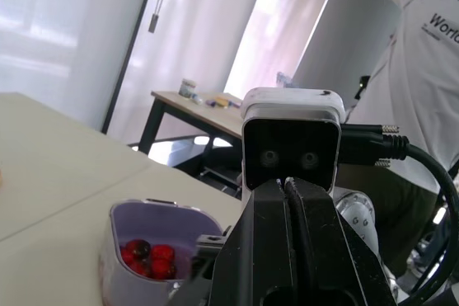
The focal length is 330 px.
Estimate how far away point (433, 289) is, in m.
0.150
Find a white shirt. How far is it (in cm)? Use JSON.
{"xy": [442, 84], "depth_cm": 92.8}
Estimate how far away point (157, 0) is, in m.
1.329
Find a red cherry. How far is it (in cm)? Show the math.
Location: (162, 251)
Edges: (151, 253), (174, 253)
Apparent size = 174 − 151 = 23 px
True size ≈ 2.9 cm
Depth = focal length × true size ÷ apparent size = 330 × 2.9 ÷ 23 = 41.6 cm
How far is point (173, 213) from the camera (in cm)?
45.0
